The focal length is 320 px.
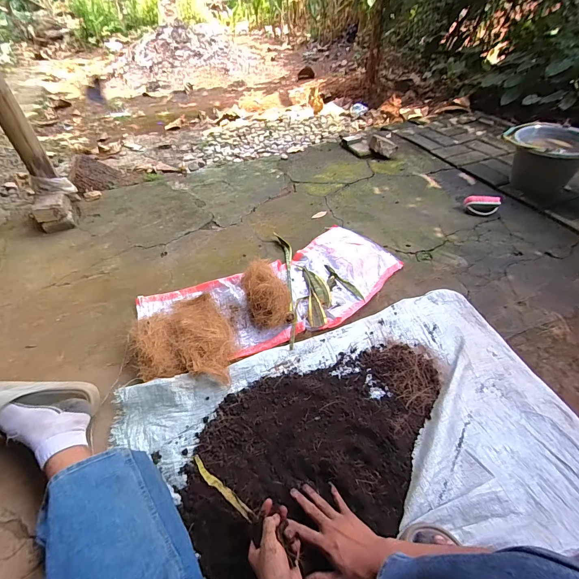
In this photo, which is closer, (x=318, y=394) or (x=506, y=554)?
(x=506, y=554)

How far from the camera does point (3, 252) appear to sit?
1.182m

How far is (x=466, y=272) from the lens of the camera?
1.060 metres

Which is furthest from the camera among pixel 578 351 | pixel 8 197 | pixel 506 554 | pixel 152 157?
pixel 152 157

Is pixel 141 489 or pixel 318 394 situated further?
pixel 318 394

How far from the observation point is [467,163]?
1.694 meters

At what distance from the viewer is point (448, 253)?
1.131 metres

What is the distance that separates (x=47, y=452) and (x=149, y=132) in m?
2.271

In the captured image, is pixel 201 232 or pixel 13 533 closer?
pixel 13 533

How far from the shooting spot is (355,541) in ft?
1.608

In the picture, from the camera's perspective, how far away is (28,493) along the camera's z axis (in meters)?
0.605

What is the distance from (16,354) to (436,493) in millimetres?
1029

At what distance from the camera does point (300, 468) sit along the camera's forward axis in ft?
2.017

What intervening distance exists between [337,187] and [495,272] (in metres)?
0.771

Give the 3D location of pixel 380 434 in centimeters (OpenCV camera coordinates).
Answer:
(18.6, 29.6, 65.5)

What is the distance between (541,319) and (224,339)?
87.8cm

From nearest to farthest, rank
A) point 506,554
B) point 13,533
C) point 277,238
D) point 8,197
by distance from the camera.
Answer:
point 506,554, point 13,533, point 277,238, point 8,197

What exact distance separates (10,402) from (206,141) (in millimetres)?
1801

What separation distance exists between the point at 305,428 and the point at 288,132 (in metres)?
1.923

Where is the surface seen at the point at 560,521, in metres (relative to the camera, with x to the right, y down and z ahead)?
(0.464, 0.396, 0.547)

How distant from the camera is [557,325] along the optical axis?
88.0 centimetres

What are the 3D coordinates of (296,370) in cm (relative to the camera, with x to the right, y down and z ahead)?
(1.6, 19.6, 76.9)

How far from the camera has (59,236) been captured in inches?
49.38
